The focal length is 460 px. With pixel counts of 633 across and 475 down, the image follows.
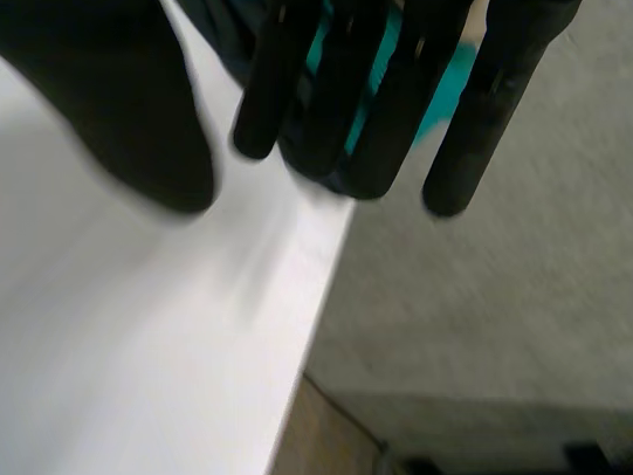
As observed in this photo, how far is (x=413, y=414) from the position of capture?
1292 mm

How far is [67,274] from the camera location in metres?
0.16

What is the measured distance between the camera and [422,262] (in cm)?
91.6

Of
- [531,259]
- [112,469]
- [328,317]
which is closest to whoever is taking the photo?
[112,469]

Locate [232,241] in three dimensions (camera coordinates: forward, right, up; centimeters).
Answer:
(22.8, -4.2, -0.2)

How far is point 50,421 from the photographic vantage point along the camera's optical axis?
140 millimetres

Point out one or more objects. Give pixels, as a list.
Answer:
- teal cloth [455,64]

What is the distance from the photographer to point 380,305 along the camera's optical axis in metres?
1.03

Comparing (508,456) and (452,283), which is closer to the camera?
(452,283)

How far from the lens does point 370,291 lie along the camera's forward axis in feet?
3.31

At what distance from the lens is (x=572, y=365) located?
998 mm

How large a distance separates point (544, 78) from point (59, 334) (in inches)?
26.82

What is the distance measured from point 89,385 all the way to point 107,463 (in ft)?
0.09

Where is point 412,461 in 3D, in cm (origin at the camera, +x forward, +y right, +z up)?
(147.4, 29.9, -70.2)

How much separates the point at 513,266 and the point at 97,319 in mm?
829

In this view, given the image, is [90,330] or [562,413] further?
[562,413]

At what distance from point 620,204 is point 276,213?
68.4 cm

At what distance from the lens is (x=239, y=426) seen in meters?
0.20
